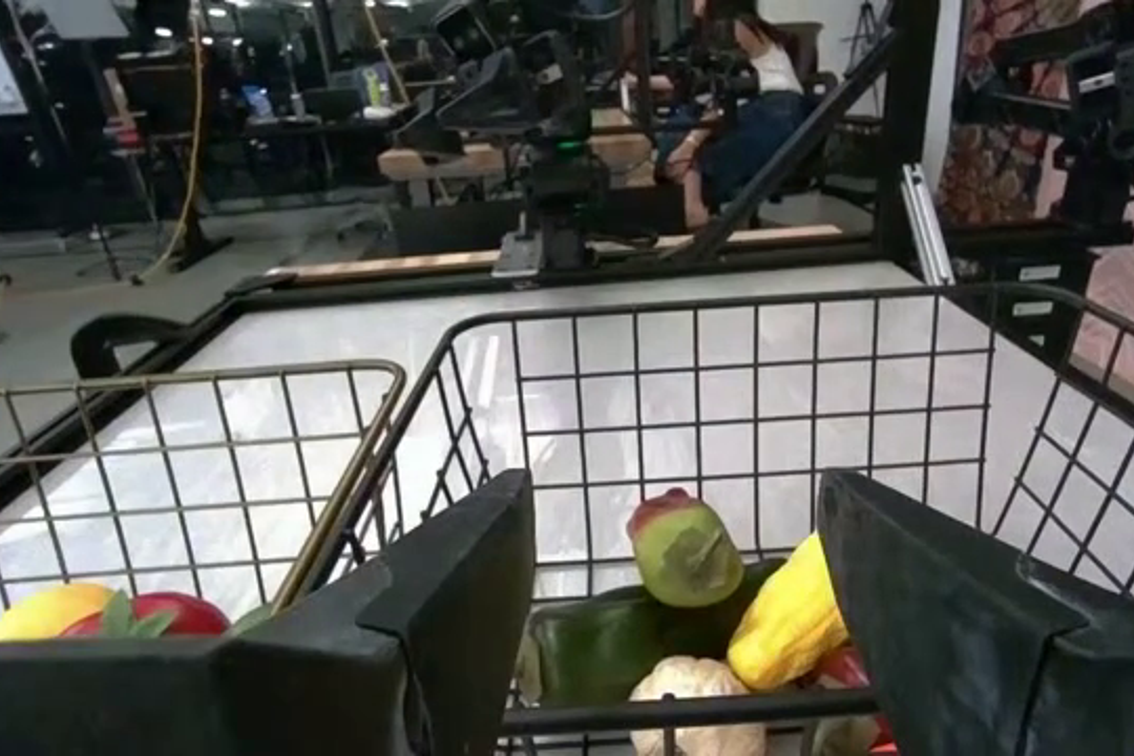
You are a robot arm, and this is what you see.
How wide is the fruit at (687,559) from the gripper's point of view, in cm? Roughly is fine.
approx. 3 centimeters

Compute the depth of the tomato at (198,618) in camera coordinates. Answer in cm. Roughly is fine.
approx. 24 centimeters

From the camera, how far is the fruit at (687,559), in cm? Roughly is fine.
approx. 24 centimeters

